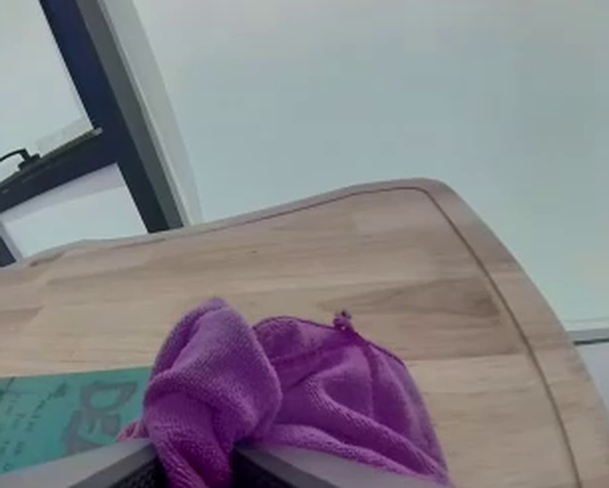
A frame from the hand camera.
**What depth would a depth sensor at the camera report for the cloth at <303, 381>?**
about 10.4 cm

**How far away from the viewer does the spot at pixel <46, 275> sit?**
about 37.9 cm

**the depth at the spot at pixel <432, 361>?**
about 17.0 cm

**i need the depth for the spot at pixel <202, 479>**
about 6.8 cm

**From this vantage point, how far off is the spot at pixel <462, 192>?**
about 76.4 cm

**The spot at pixel <472, 441> and the spot at pixel <144, 325>: which of them is farther from the lens?**
the spot at pixel <144, 325>

**Quick one: depth of the spot at pixel <154, 206>?**
about 73.1 cm

